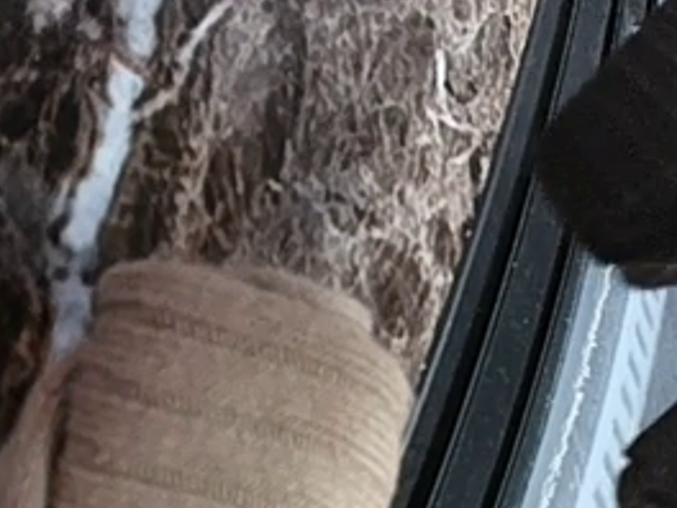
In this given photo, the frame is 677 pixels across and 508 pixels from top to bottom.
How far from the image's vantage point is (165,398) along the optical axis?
0.245 feet

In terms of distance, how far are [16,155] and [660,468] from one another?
0.08 metres

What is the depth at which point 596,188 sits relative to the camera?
6.1 centimetres

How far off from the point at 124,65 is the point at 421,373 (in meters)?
0.08

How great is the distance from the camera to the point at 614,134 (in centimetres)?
6.3

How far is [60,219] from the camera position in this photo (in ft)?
0.31

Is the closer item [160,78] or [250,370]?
[250,370]

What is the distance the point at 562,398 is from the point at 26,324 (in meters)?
0.15

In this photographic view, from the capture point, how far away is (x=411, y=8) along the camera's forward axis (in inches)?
6.32

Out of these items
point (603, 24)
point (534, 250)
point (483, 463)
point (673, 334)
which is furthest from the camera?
point (673, 334)

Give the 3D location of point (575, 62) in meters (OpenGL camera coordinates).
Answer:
(0.065, 0.052, -0.232)

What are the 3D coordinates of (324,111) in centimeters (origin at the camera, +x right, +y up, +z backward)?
(-0.2, 2.2, -13.7)

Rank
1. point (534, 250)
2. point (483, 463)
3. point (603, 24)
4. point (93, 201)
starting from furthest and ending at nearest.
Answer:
1. point (603, 24)
2. point (534, 250)
3. point (483, 463)
4. point (93, 201)

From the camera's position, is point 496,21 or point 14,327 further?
point 496,21

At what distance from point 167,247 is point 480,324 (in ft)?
0.30

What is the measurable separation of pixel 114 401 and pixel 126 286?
11 mm

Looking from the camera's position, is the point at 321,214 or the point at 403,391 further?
the point at 321,214

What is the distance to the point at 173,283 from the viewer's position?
7.9cm

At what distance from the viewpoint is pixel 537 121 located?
21.0 cm

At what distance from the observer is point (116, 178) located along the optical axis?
102mm

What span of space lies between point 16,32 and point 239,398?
1.88 inches

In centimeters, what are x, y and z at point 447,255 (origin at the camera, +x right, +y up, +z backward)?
(2.1, 0.0, -16.9)

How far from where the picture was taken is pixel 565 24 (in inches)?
9.12
